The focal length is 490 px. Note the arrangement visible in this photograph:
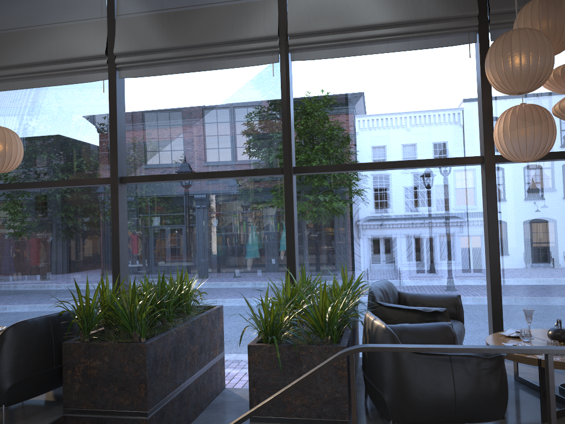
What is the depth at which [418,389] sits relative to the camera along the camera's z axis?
2.91 metres

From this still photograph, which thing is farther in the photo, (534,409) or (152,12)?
(152,12)

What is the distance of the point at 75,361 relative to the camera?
373 cm

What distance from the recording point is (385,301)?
15.2 ft

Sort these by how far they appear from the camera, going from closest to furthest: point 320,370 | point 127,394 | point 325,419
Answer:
point 320,370 → point 325,419 → point 127,394

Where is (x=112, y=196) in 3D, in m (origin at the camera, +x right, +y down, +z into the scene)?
(-1.98, -0.18, 5.71)

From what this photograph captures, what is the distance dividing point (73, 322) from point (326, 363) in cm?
266

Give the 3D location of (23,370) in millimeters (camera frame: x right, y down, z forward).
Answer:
(-1896, 1157, 3582)

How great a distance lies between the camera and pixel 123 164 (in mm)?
5850

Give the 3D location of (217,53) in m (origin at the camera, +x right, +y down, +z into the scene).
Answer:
(-0.73, -1.79, 5.53)

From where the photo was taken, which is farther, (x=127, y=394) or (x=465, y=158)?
(x=465, y=158)

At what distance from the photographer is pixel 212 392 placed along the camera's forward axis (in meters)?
4.98

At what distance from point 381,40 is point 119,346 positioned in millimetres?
3923

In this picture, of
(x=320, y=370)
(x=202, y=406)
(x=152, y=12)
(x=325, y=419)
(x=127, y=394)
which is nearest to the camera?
(x=320, y=370)

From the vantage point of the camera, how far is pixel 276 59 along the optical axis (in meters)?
5.42

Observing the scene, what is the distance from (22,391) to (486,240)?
14.3ft

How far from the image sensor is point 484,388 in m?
2.91

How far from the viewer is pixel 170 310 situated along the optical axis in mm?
4309

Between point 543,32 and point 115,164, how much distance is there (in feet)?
14.8

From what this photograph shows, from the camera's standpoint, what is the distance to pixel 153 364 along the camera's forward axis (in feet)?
12.2

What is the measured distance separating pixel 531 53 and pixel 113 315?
3566 mm

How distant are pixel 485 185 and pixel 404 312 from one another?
168 centimetres

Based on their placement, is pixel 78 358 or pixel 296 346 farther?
pixel 78 358
